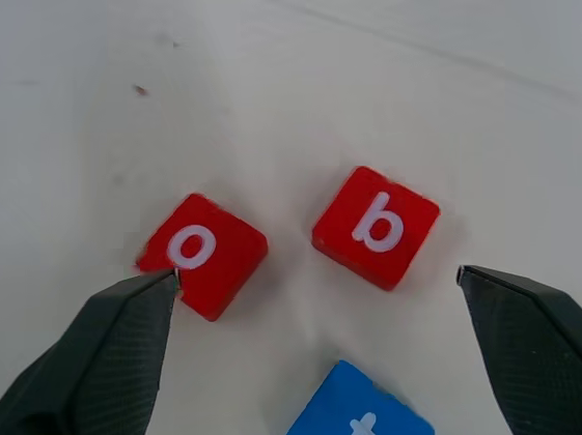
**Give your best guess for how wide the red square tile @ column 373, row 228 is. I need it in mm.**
around 32 millimetres

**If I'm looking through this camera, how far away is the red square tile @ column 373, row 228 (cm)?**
around 13.5 centimetres

